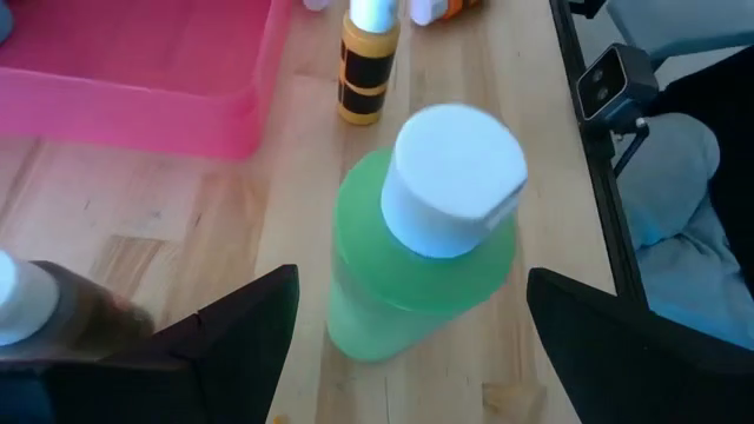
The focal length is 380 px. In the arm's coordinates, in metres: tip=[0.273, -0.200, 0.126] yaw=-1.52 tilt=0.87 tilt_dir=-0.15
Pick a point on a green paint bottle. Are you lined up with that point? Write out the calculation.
Green paint bottle: at (418, 254)
Spot straight below the gripper: (415, 282)
Gap right in the image ≈ -0.007 m
Gap up in the image ≈ -0.002 m
Image right, in the arm's axes = (cos(yaw), sin(yaw)) = (cos(-1.52), sin(-1.52)) = (0.051, -0.999)
Image up, in the arm's axes = (-sin(yaw), cos(yaw)) = (0.999, 0.051)
Move = gap right × image right + gap up × image up = -0.007 × (0.051, -0.999) + (-0.002) × (0.999, 0.051) = (-0.002, 0.007) m
Goal = tip + move = (0.273, -0.200) + (-0.002, 0.007) = (0.271, -0.193) m
Distance to move = √((-0.002)² + 0.007²) = 0.007 m
Lined up (within 0.02 m)? 0.007 < 0.02, so yes
